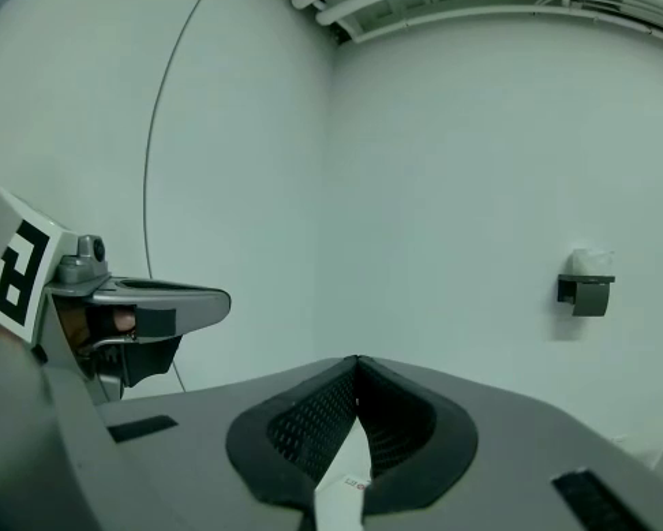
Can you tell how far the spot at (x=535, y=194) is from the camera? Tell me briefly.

Estimated at 50.1 cm.

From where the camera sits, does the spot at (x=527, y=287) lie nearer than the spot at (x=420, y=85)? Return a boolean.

true

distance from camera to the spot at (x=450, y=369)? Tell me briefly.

Looks like 68.1 cm.

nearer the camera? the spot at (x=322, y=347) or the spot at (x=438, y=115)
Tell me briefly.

The spot at (x=438, y=115) is closer.

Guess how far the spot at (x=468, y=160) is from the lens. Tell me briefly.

The spot at (x=468, y=160) sits about 63.3 cm away.

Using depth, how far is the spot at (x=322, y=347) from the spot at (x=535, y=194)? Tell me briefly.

That's roughly 114.1 cm.

